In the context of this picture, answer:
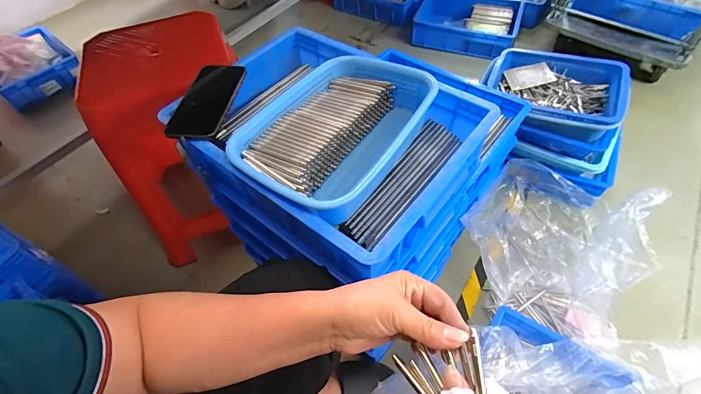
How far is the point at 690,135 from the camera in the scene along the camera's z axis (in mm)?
1107

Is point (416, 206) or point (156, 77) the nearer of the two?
point (416, 206)

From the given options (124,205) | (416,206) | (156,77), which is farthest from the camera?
(124,205)

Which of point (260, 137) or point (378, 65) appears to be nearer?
point (260, 137)

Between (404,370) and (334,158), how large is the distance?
303mm

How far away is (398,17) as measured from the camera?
1619 millimetres

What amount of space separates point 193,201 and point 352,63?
0.806 metres

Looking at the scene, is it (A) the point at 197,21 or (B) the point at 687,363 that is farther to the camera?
(A) the point at 197,21

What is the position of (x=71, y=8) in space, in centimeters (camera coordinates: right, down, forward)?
(-138.6, -93.8, 173.3)

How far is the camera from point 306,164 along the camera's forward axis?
464 millimetres

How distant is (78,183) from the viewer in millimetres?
1157

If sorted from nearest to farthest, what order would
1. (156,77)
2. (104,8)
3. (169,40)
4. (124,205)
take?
(156,77) < (169,40) < (124,205) < (104,8)

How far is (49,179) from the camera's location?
113.6 centimetres

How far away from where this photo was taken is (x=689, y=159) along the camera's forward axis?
104.8 centimetres

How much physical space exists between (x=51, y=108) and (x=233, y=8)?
0.937 m

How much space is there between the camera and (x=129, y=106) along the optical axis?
0.625 meters

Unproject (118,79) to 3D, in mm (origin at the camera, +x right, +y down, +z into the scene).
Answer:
(-424, -216, 640)

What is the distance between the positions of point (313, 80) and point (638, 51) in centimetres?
122.0

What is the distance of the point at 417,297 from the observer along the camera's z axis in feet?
1.022

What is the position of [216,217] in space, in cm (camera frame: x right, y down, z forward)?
(-32.5, 4.9, 84.8)

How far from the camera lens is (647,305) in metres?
0.797

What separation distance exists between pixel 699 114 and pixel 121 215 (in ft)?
6.005

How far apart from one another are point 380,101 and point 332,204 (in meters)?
0.248
